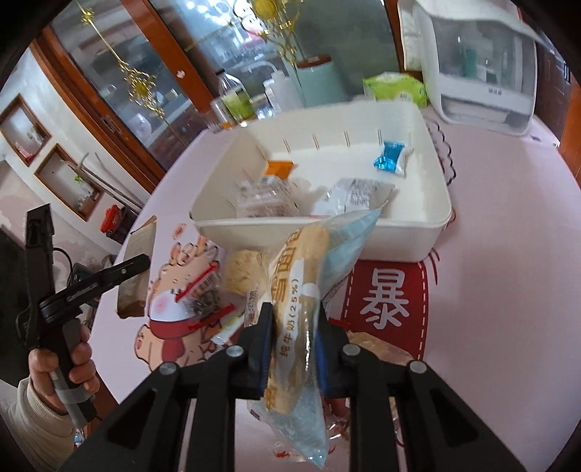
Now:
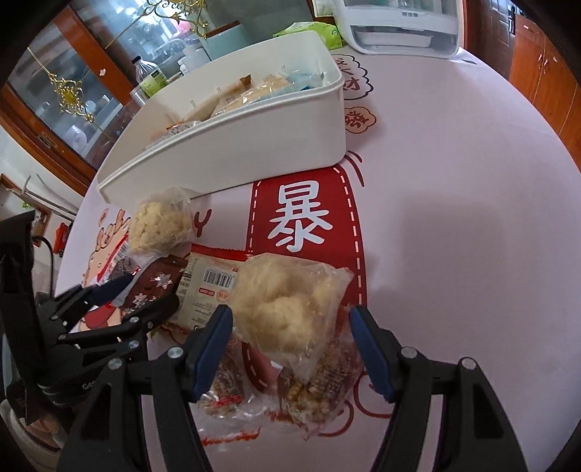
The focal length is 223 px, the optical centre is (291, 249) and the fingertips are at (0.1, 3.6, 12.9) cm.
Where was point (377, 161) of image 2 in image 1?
[450, 261]
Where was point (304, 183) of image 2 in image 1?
[393, 272]
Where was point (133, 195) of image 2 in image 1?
[233, 238]
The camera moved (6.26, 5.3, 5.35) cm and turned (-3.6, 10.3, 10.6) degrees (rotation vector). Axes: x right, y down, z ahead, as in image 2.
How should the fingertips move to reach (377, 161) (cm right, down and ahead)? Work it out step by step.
In image 1: (450, 261)
Lens distortion: too large to triangulate
Estimated depth ≈ 18.7 cm
Right of the camera ≈ 8.1 cm
Down from the camera ≈ -8.4 cm
From the fingertips = (right, down, depth) − fingertips = (8.1, -8.4, 18.7) − (0.1, 3.6, 12.9) = (8.0, -12.0, 5.8) cm
If I closed now, would that point be between the fingertips? no
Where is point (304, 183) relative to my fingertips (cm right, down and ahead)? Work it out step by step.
In image 1: (393, 272)
Lens distortion: small
Without the rotation = (393, 272) rotated by (3.6, -10.3, -10.6) degrees = (349, 243)
Parallax in y = 243 − 183 = 60 px
Pixels from centre = 243 − 249 = -6 px
Depth = (focal length × move down − pixels from centre × move ahead) / parallax = (223 × 5.3 − (-6) × 5.35) / 60 = (1181.9 − (-32.1)) / 60 = 1214 / 60 = 20.2 cm
Right of the camera ≈ 1.2 cm
Down from the camera ≈ -6.2 cm
From the fingertips = (right, down, depth) − fingertips = (1.2, -6.2, 20.2) − (0.1, 3.6, 12.9) = (1.1, -9.8, 7.3) cm
If I closed now, would that point be between the fingertips? no
